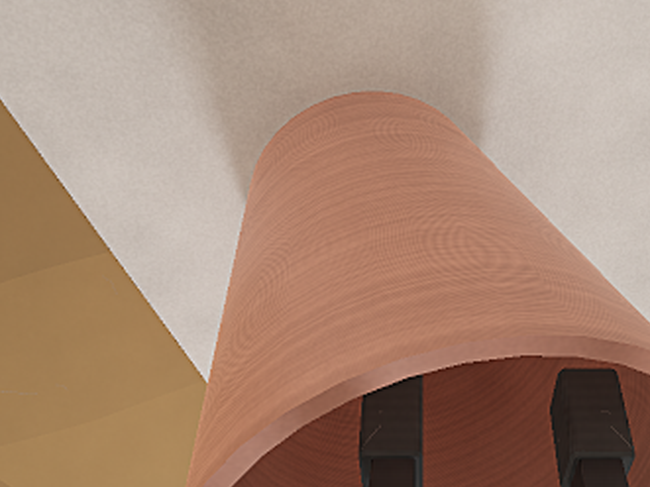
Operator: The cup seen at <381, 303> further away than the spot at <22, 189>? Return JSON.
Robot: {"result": false}
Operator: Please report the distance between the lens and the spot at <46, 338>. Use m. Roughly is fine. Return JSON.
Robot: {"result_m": 0.19}
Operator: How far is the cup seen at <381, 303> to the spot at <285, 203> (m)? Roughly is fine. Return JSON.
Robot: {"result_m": 0.04}
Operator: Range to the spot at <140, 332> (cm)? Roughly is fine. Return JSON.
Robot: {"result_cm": 19}
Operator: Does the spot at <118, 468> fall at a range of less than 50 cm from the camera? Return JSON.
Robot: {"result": true}
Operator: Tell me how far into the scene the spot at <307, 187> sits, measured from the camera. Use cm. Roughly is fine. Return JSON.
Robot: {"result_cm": 13}
